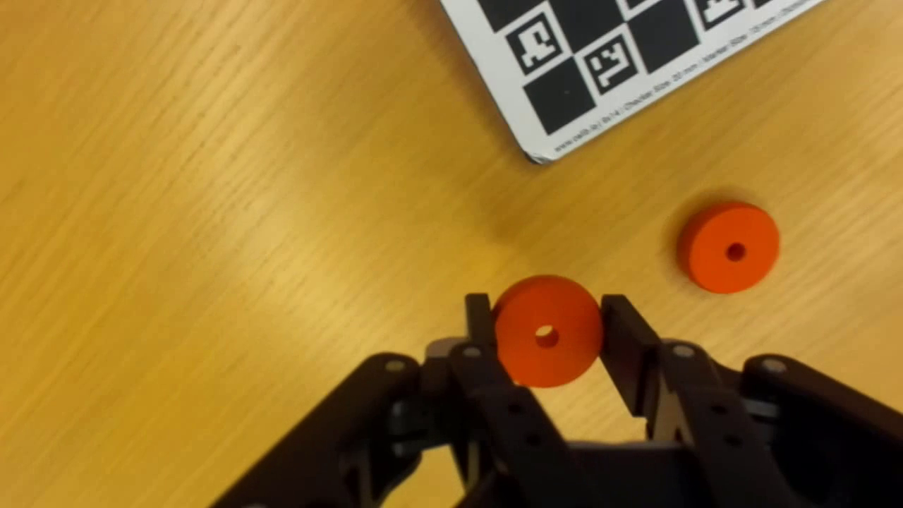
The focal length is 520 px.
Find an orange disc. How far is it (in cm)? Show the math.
Pixel: (547, 309)
Endpoints: (542, 276), (555, 385)
Size in pixels = √((555 - 542)² + (385 - 276)²) = 110 px
Physical size ≈ 3.7 cm
Distance = focal length × physical size / size in pixels = 520 × 3.7 / 110 = 17.5 cm
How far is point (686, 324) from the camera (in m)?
0.22
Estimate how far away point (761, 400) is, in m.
0.12
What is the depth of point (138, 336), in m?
0.22
